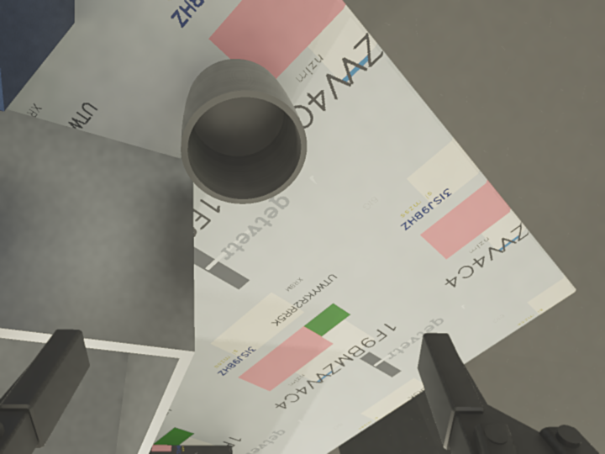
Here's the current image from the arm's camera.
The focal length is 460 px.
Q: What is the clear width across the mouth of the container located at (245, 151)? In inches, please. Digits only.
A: 2.0
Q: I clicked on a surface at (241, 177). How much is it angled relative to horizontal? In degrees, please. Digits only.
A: 88
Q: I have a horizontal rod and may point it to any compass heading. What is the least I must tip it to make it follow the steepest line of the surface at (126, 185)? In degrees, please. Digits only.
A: 90
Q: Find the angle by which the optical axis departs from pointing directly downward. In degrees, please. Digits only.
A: 39
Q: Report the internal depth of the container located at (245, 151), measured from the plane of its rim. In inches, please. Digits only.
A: 1.6
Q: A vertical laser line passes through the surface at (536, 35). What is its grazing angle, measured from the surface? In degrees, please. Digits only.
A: 90
